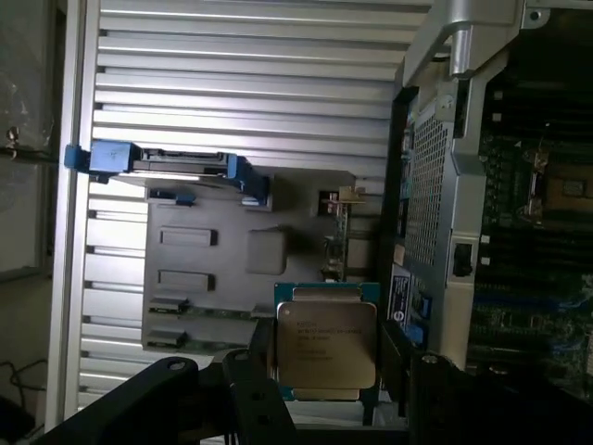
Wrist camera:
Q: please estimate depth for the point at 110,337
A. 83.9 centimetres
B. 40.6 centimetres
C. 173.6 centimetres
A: B
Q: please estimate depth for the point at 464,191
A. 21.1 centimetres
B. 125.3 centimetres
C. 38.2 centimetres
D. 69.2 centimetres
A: A
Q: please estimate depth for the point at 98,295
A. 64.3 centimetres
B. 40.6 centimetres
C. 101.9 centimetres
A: B
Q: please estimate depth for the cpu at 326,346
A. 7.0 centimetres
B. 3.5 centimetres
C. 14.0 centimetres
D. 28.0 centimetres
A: C
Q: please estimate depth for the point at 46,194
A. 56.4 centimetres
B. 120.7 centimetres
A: B
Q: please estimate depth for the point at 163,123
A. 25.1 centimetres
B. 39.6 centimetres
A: B
